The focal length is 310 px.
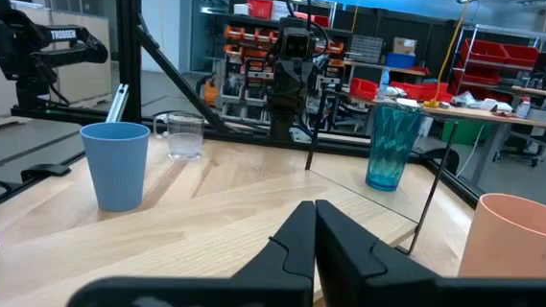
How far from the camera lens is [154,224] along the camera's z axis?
0.327 meters

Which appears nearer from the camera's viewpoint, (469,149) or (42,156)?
(42,156)

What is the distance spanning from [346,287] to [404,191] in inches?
22.72

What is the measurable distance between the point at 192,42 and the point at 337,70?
3375 millimetres

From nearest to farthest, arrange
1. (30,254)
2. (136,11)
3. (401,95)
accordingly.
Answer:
(30,254) → (136,11) → (401,95)

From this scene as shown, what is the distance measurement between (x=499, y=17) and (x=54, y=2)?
596.5cm

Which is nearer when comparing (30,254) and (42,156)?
(30,254)

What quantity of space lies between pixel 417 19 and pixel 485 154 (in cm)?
238.0

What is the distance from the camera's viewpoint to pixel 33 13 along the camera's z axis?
10.975 ft

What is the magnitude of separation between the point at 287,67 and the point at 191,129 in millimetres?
220

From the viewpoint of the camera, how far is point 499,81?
13.797ft

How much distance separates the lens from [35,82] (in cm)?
73.3

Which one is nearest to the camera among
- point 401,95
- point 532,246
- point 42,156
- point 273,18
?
point 532,246

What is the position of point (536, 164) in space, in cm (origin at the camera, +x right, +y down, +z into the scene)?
(334.5, 13.9, 379.5)

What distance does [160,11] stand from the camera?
476.9 centimetres

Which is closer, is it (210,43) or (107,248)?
(107,248)

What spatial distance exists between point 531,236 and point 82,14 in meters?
4.708

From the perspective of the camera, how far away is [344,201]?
427 millimetres

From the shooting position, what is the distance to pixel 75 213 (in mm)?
405

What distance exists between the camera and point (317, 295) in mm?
261

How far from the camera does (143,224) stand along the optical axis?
325 millimetres

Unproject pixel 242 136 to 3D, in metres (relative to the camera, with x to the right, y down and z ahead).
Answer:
(-0.073, -0.040, 0.754)

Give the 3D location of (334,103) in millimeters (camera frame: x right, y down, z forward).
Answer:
(473, -385, 2381)
